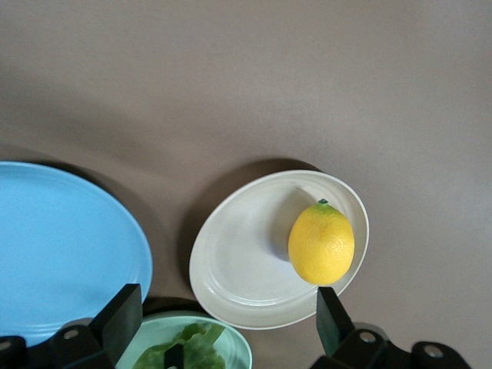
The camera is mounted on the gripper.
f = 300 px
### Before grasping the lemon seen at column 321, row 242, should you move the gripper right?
Yes.

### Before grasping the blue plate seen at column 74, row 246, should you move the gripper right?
No.

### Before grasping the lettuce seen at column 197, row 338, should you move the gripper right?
No.

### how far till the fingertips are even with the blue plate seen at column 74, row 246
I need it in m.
The blue plate seen at column 74, row 246: 0.10 metres.

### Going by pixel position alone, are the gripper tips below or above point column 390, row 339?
The gripper tips appear above point column 390, row 339 in the image.

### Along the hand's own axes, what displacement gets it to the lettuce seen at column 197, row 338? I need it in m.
Move the gripper 0.05 metres to the left, 0.12 metres down and 0.16 metres forward.

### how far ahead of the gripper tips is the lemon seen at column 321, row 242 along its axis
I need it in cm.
Roughly 11 centimetres.

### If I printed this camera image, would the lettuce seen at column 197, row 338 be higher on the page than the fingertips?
No.

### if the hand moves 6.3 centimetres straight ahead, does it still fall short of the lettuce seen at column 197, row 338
Yes.

